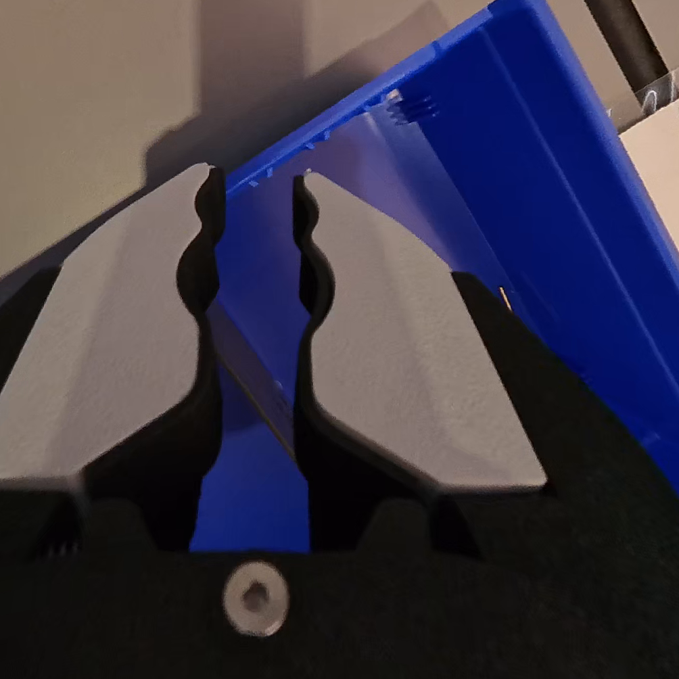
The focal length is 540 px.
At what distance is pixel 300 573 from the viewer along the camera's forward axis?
57mm

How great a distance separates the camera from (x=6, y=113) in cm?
20.5

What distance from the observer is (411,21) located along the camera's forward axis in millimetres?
238

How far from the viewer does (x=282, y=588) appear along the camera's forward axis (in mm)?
56

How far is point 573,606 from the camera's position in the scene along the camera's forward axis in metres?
0.063

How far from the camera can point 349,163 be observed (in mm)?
250

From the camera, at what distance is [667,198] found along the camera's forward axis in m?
0.302

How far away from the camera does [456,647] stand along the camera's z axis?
55mm
